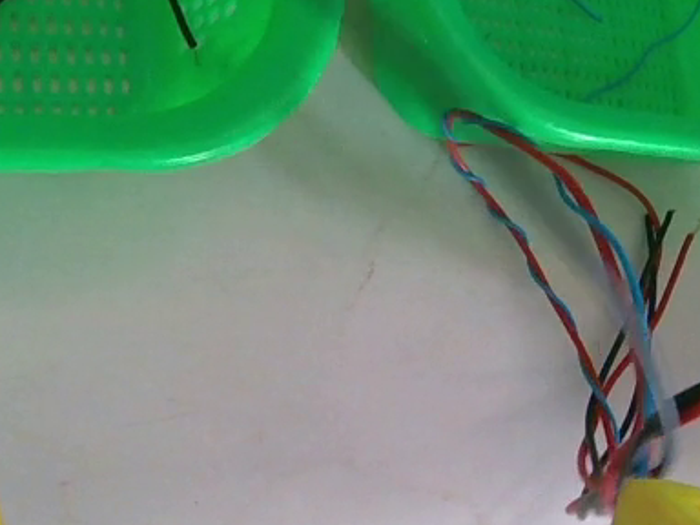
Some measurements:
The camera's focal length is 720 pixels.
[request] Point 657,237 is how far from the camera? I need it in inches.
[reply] approx. 14.6in
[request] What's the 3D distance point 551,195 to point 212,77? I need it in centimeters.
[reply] approx. 18.4cm
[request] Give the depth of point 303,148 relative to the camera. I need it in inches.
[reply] approx. 11.9in
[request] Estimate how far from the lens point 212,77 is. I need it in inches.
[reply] approx. 9.5in
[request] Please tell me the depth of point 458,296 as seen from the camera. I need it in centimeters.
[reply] approx. 31.9cm
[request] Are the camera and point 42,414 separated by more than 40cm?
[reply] no
